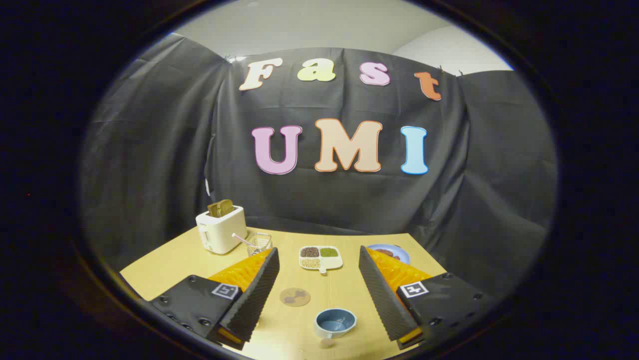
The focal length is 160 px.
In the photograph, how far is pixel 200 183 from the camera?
809 millimetres

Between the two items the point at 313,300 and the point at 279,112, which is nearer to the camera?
the point at 313,300

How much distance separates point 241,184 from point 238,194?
0.258 feet

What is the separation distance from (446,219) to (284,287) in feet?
3.258

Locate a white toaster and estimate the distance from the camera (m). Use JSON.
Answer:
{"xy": [220, 230], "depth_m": 0.466}

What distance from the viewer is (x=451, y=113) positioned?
2.416 ft

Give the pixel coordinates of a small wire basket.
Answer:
[259, 243]

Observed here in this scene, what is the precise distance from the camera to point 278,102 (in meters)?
0.803

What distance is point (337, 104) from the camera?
0.787 meters

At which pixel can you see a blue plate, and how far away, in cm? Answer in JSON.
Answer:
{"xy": [394, 249], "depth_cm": 56.7}

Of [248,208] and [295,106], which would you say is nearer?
[295,106]

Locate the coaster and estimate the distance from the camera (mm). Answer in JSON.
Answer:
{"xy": [295, 296], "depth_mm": 348}

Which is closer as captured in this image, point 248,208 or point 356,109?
point 356,109

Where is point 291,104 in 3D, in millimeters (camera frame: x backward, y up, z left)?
(-802, 526, 180)

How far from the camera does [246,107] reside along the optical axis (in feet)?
2.675

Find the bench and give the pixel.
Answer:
(164,270)

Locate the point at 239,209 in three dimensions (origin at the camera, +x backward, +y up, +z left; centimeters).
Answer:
(-61.1, -10.8, 34.8)

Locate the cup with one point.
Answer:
(335, 322)

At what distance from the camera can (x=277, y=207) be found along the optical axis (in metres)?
0.899

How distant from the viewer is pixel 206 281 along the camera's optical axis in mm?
60

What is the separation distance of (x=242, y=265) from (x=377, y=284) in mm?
98

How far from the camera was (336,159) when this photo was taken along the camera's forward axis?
84.3 centimetres

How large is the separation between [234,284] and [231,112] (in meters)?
1.084
